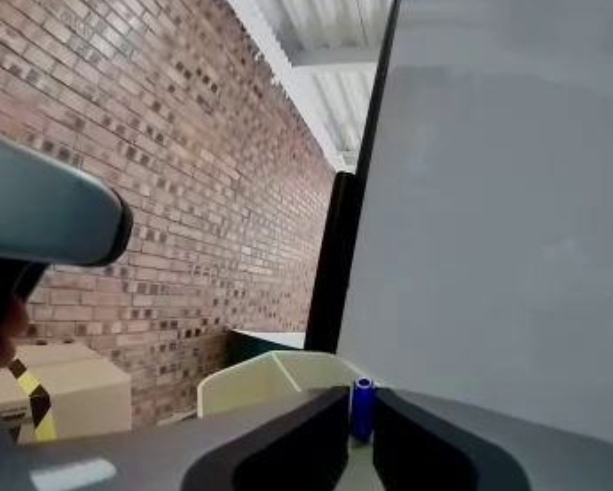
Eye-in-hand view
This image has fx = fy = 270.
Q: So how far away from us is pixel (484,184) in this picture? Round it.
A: Depth: 14 centimeters.
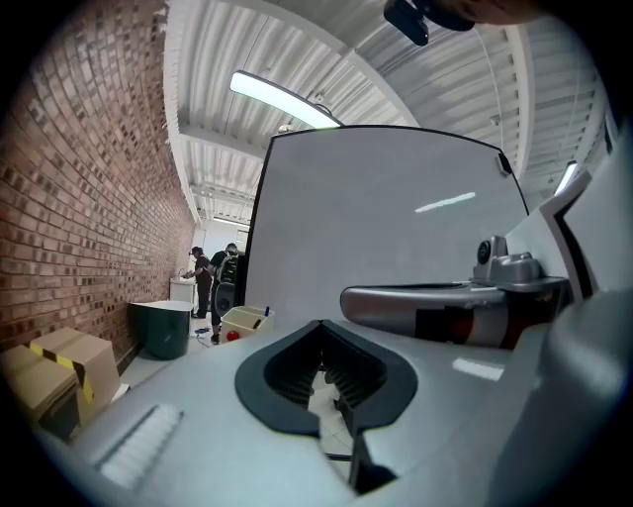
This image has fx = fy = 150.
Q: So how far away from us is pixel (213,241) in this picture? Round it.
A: Depth: 390 centimeters.
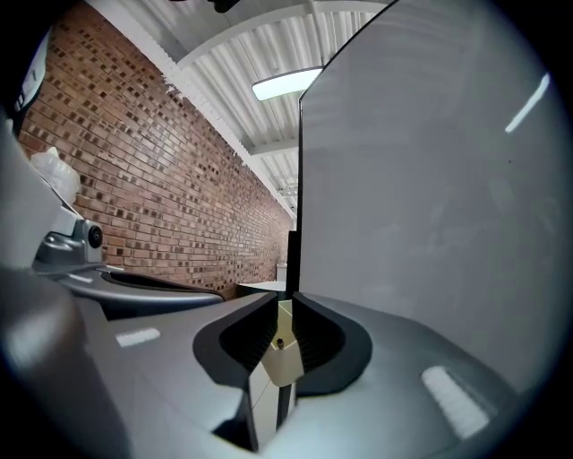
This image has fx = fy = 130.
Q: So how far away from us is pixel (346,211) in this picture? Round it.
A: Depth: 23 centimeters.
